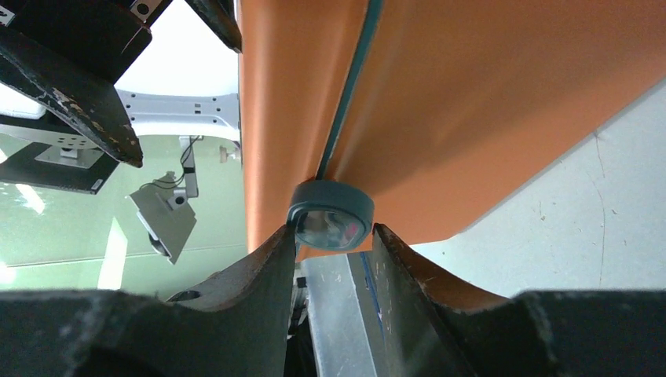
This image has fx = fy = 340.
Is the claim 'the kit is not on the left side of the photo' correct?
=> yes
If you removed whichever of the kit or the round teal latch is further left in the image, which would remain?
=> the kit
